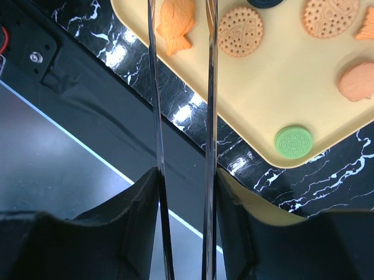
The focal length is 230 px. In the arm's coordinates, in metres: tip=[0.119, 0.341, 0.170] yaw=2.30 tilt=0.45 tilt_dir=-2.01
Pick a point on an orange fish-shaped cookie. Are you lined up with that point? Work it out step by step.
Orange fish-shaped cookie: at (175, 24)
Spot straight below the gripper: (209, 106)
Gap right in the image ≈ -0.038 m
Gap up in the image ≈ 0.089 m
Image right, in the arm's axes = (cos(yaw), sin(yaw)) = (cos(2.30), sin(2.30)) = (-0.666, 0.746)
Image up, in the arm's axes = (-sin(yaw), cos(yaw)) = (-0.746, -0.666)
Move = gap right × image right + gap up × image up = -0.038 × (-0.666, 0.746) + 0.089 × (-0.746, -0.666) = (-0.041, -0.088) m
New position = tip + move = (0.119, 0.341) + (-0.041, -0.088) = (0.078, 0.253) m
Distance to move = √((-0.041)² + (-0.088)²) = 0.097 m
Lined up (within 0.02 m)? 0.097 ≥ 0.02, so no
